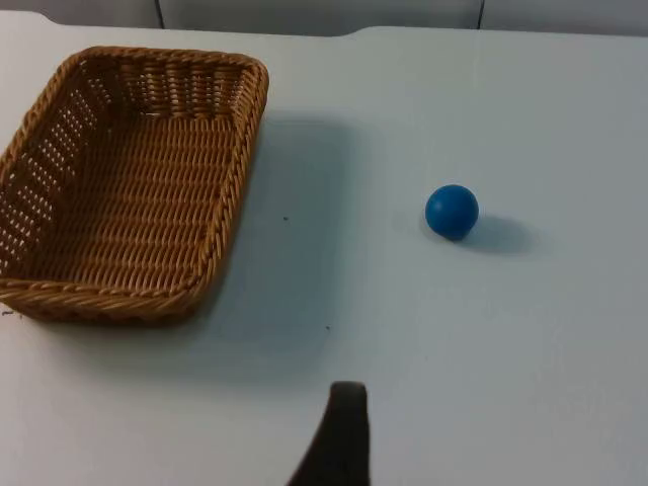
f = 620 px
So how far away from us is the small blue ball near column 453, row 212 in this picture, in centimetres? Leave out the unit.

49.4

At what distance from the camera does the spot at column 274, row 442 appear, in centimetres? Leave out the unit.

40.9

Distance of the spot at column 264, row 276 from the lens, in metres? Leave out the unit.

0.502

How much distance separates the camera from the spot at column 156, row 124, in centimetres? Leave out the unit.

62.0

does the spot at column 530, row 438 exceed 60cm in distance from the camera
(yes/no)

No.

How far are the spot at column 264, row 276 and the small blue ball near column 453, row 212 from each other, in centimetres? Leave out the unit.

16.1

